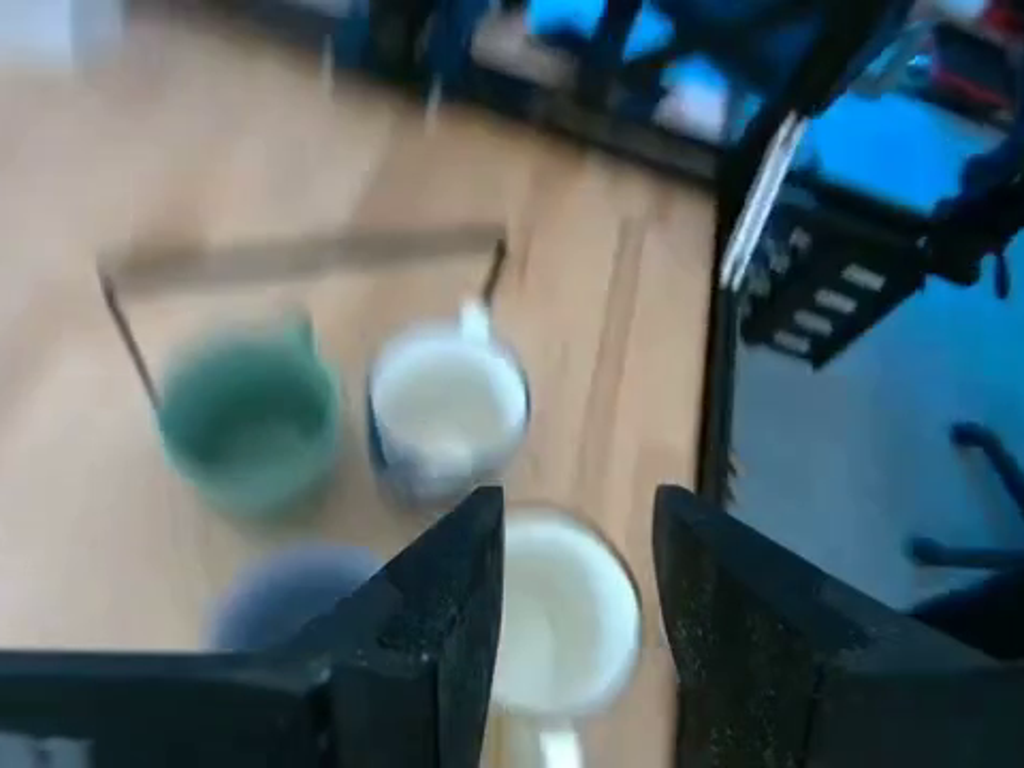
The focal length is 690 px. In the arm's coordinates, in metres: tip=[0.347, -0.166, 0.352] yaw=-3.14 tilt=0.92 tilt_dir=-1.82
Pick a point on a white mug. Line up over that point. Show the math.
White mug: pixel (557, 609)
Going straight down, the gripper lands at: (344, 718)
Error right in the picture ≈ 0.118 m
Error up in the picture ≈ 0.062 m
Picture right, in the arm's axes = (cos(yaw), sin(yaw)) = (cos(-3.14), sin(-3.14)) = (-1.000, -0.002)
Picture up, in the arm's axes = (-sin(yaw), cos(yaw)) = (0.002, -1.000)
Move = error right · picture right + error up · picture up = 0.118 · (-1.000, -0.002) + 0.062 · (0.002, -1.000) = (-0.118, -0.062) m
Target = tip + move = (0.347, -0.166) + (-0.118, -0.062) = (0.229, -0.228) m
Distance to move = √((-0.118)² + (-0.062)²) = 0.133 m
Already lined up (within 0.02 m)? 0.133 ≥ 0.02, so no
